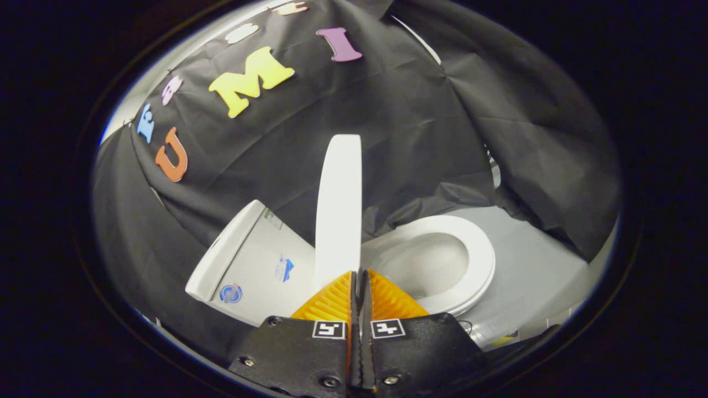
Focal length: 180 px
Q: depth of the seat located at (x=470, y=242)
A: 14.3in
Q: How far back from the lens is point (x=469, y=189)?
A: 39.7in
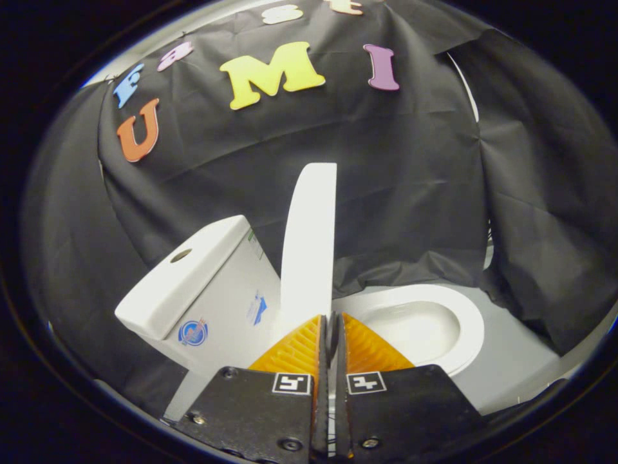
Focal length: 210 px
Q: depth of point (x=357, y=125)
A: 30.0in
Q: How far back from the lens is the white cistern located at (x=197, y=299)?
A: 9.7in
